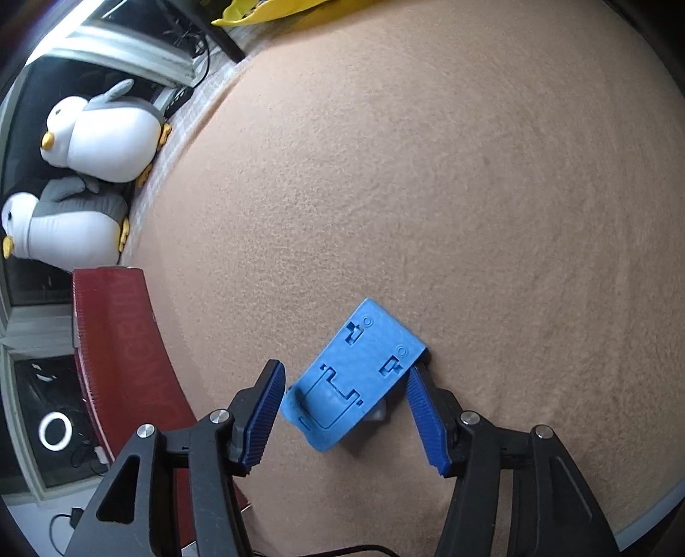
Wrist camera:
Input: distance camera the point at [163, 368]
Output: 22.8 cm
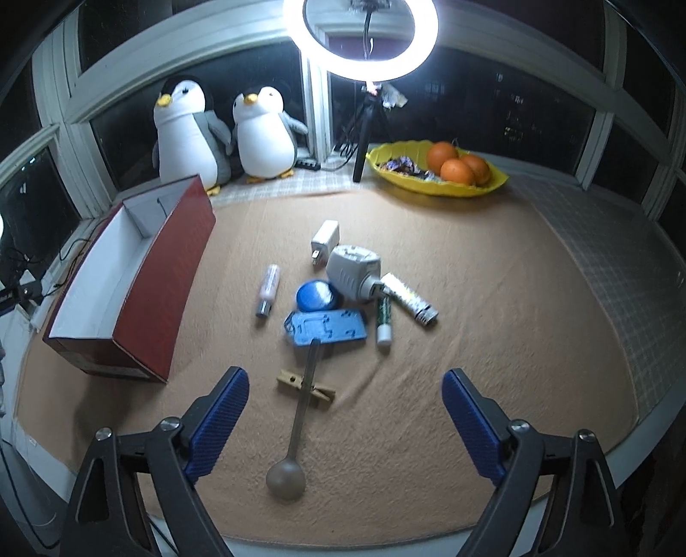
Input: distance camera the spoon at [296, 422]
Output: 22.5 cm
